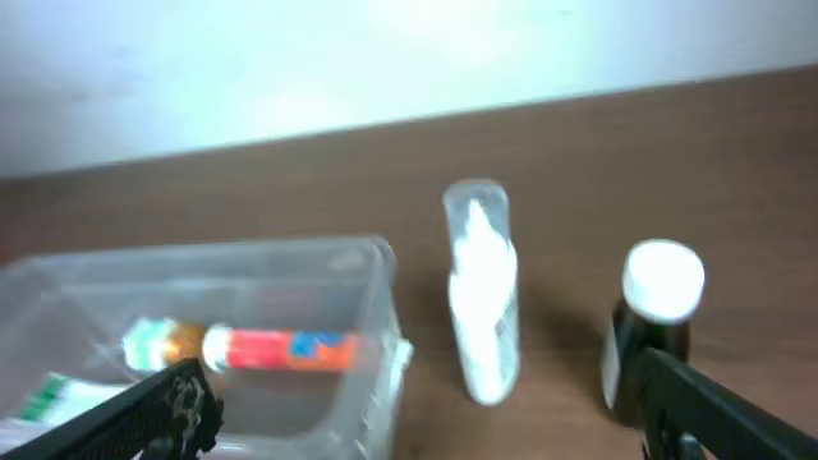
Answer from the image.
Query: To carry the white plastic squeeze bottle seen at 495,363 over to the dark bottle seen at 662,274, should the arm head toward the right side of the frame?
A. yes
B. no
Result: A.
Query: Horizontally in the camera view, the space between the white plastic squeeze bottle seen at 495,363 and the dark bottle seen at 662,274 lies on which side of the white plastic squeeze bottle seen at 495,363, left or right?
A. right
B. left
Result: A.
